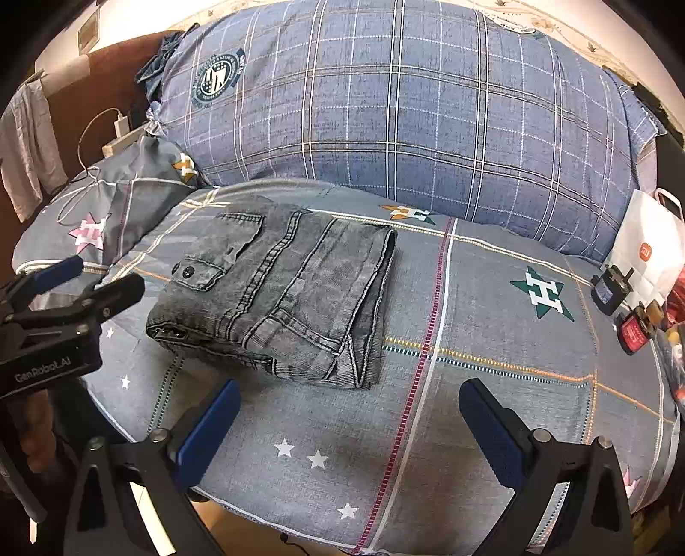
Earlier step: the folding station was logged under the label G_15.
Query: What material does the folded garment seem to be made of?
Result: Grey denim
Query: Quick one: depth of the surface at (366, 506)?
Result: 17.0 cm.
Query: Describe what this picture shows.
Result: Black robotic grippers with blue pads reach over a bed where a folded grey denim garment lies in front of a large blue plaid bundle.
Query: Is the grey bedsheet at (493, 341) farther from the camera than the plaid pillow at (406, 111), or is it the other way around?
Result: The plaid pillow.
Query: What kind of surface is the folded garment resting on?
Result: A bed with a patterned sheet
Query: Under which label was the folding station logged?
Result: The folding station was logged under the label G_15.
